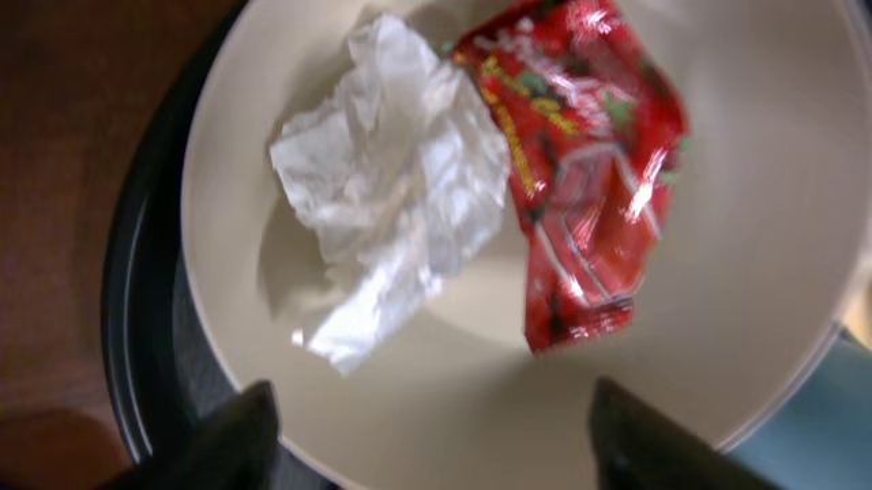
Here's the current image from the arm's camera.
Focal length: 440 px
- Depth reading at the crumpled white paper napkin near <388, 191>?
Options: 6 centimeters | 3 centimeters | 13 centimeters
- 13 centimeters
- fingertips—the small red foil wrapper near <586, 177> distance?
Options: 8 centimeters | 3 centimeters | 2 centimeters | 5 centimeters
- 8 centimeters
